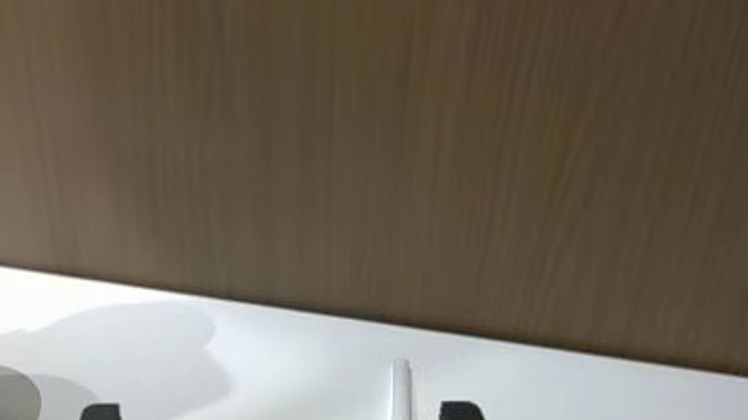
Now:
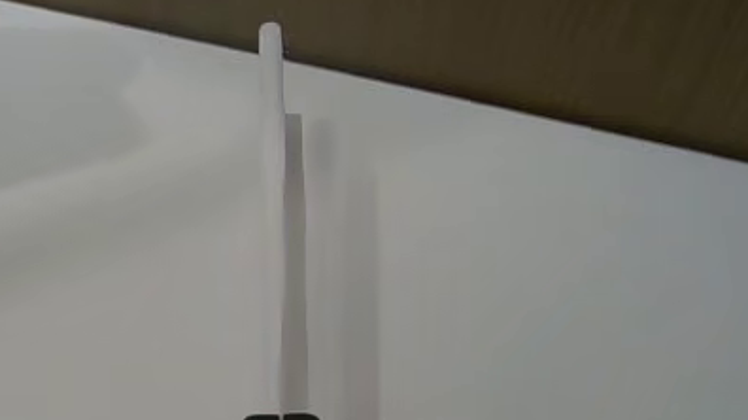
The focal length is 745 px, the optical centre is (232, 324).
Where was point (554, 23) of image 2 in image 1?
[523, 281]
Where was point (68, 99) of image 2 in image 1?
[168, 359]
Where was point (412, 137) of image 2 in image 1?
[430, 368]
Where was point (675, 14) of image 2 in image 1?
[607, 271]
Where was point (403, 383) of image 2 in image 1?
out of view
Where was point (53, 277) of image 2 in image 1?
out of view
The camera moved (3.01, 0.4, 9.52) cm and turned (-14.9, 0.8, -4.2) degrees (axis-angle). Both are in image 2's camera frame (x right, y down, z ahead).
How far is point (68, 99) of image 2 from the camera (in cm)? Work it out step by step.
In image 1: (168, 359)
Lens distortion: small
With the camera's turn undone = (168, 359) rotated by (14.9, -0.8, 4.2) degrees = (161, 158)
Disparity in x = 161 - 68 = 93 px
Pixels from centre = 161 - 232 = -71 px
Depth = (focal length × move right - pixels from centre × move ahead) / disparity = (745 × 3.01 - (-71) × 9.52) / 93 = (2242.45 - (-675.92)) / 93 = 2918.37 / 93 = 31.4 cm
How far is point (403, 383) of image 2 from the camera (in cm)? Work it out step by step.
In image 1: out of view, so can't triangulate
Depth by eye ≈ 23.0 cm
